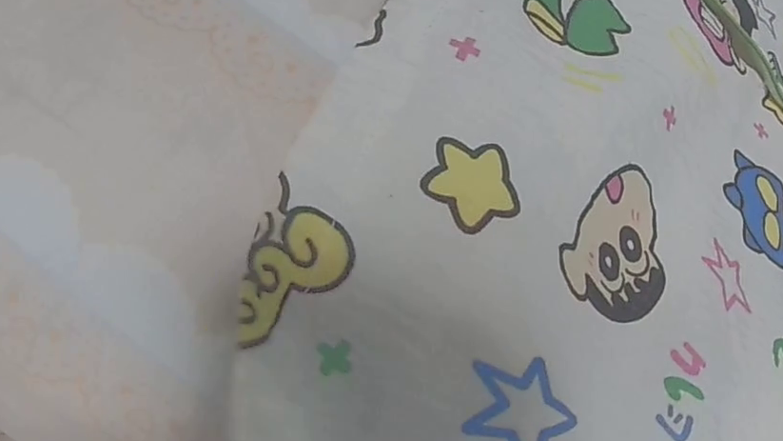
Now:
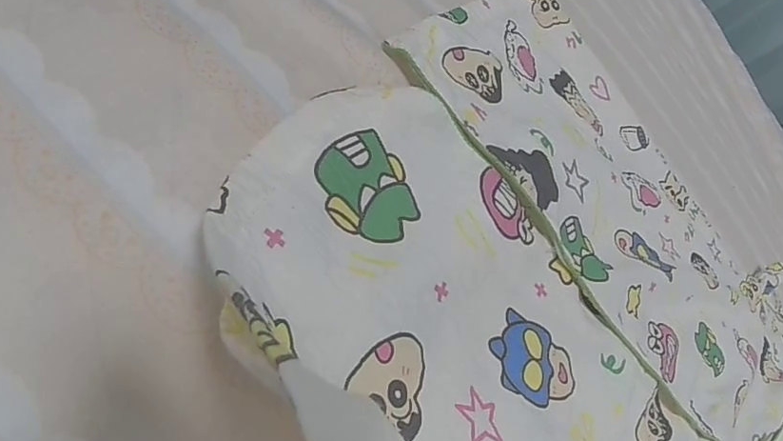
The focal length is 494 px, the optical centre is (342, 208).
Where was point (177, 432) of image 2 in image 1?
[388, 314]
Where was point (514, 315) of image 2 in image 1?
[741, 158]
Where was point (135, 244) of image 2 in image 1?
[296, 71]
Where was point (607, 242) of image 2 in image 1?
out of view
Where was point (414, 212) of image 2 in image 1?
[622, 25]
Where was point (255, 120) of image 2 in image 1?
out of view
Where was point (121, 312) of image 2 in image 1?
[290, 158]
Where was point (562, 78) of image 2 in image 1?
out of view
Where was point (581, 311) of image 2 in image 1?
out of view
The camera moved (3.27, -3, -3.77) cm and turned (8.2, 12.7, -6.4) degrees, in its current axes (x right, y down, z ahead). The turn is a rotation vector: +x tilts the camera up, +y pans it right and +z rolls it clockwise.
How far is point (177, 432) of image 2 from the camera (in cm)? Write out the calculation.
Match in image 1: (388, 314)
Lens distortion: too large to triangulate
Depth by eye ≈ 13.3 cm
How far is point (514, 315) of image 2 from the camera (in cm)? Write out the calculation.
Match in image 1: (741, 158)
Lens distortion: too large to triangulate
Depth by eye ≈ 22.1 cm
